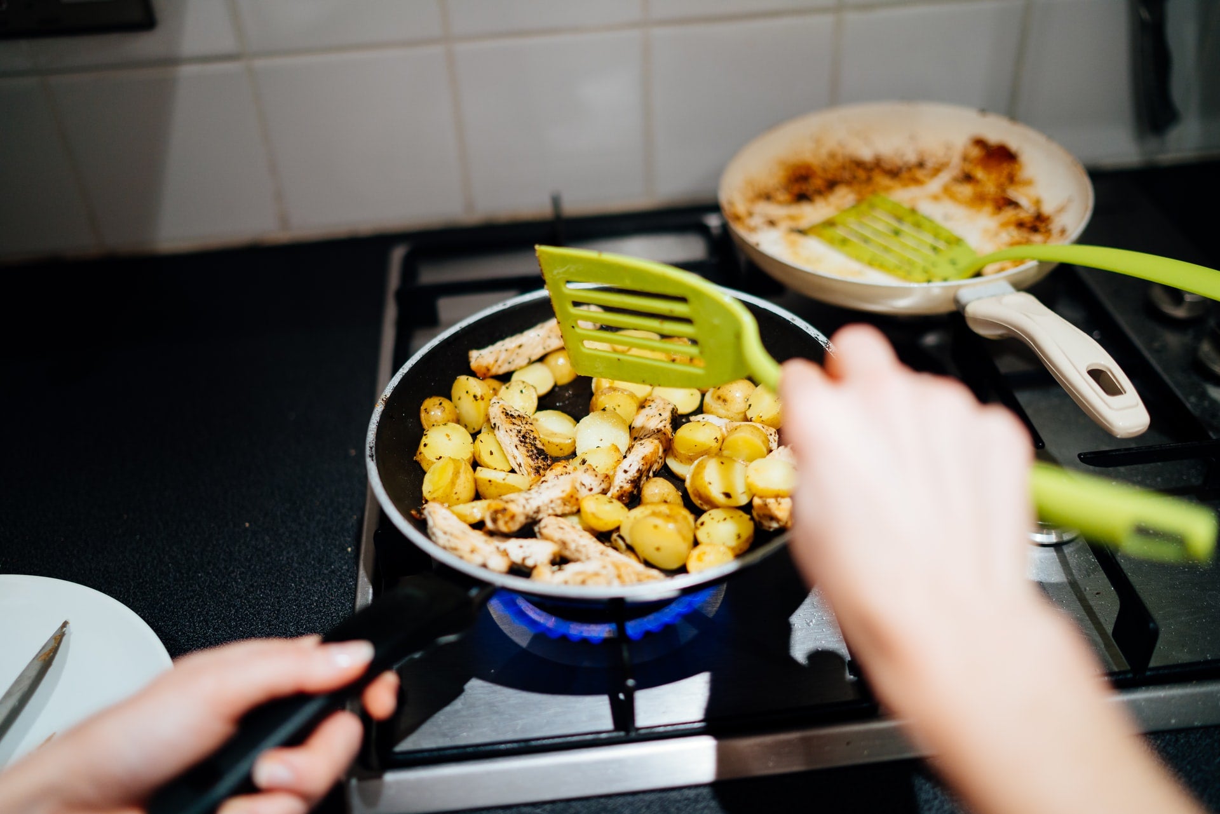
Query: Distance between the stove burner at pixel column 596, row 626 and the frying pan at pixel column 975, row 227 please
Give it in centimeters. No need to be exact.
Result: 42 centimetres
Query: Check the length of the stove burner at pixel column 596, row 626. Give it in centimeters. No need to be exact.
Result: 12 centimetres
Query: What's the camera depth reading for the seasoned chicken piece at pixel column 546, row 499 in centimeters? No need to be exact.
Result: 61 centimetres
